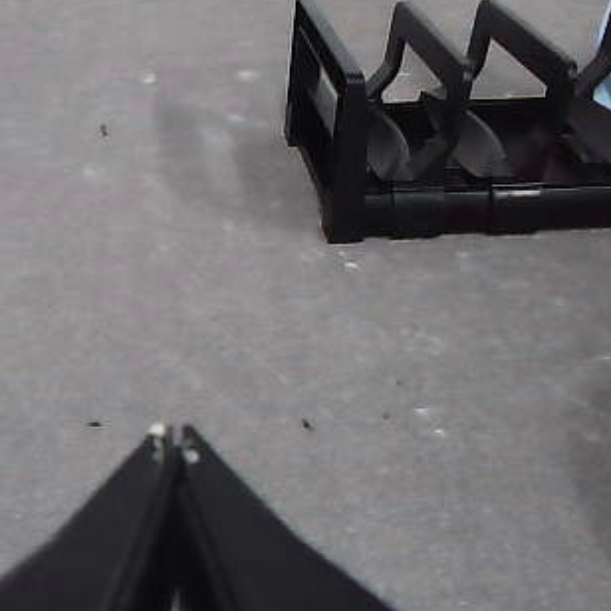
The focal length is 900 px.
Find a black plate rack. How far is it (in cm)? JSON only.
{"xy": [443, 163], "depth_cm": 41.1}
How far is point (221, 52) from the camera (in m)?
0.619
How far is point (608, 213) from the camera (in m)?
0.414
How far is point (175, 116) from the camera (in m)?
0.529
